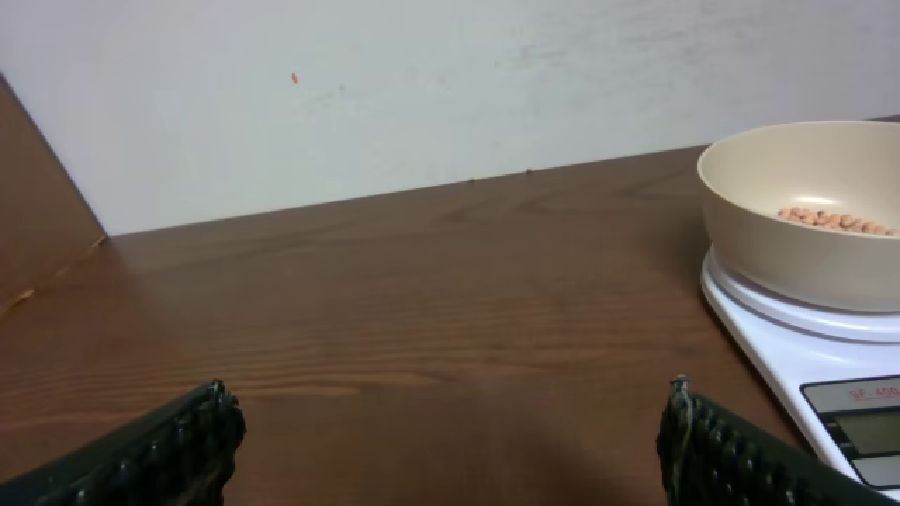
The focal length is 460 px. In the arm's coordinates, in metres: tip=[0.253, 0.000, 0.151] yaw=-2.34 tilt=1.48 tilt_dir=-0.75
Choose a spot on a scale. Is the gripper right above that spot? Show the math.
Scale: at (823, 352)
Going straight down, the gripper lands: below the image
Error right in the image ≈ 0.191 m
Error up in the image ≈ 0.129 m
Image right, in the arm's axes = (cos(yaw), sin(yaw)) = (cos(-2.34), sin(-2.34)) = (-0.696, -0.718)
Image up, in the arm's axes = (-sin(yaw), cos(yaw)) = (0.718, -0.696)
Move = error right × image right + error up × image up = 0.191 × (-0.696, -0.718) + 0.129 × (0.718, -0.696) = (-0.040, -0.227) m
New position = tip + move = (0.253, 0.000) + (-0.040, -0.227) = (0.213, -0.227) m
Distance to move = √((-0.040)² + (-0.227)²) = 0.230 m
Lined up (within 0.02 m)? 0.230 ≥ 0.02, so no
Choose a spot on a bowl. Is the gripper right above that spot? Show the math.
Bowl: at (817, 166)
Going straight down, the gripper lands: below the image
Error right in the image ≈ 0.260 m
Error up in the image ≈ 0.260 m
Image right, in the arm's axes = (cos(yaw), sin(yaw)) = (cos(-2.34), sin(-2.34)) = (-0.696, -0.718)
Image up, in the arm's axes = (-sin(yaw), cos(yaw)) = (0.718, -0.696)
Move = error right × image right + error up × image up = 0.260 × (-0.696, -0.718) + 0.260 × (0.718, -0.696) = (0.006, -0.368) m
New position = tip + move = (0.253, 0.000) + (0.006, -0.368) = (0.259, -0.368) m
Distance to move = √(0.006² + (-0.368)²) = 0.368 m
Lined up (within 0.02 m)? 0.368 ≥ 0.02, so no
